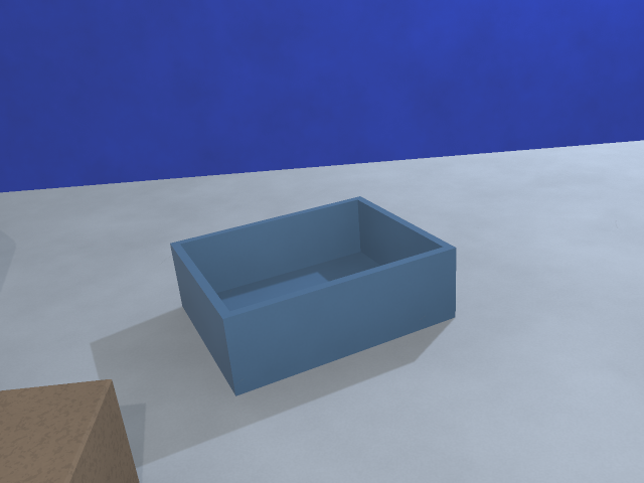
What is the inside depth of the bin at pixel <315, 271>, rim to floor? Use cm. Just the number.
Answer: 2.9
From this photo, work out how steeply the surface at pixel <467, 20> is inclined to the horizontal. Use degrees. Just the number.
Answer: 90
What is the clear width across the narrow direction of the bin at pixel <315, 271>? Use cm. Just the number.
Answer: 7.1
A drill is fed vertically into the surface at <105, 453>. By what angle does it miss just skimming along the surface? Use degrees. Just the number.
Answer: 0
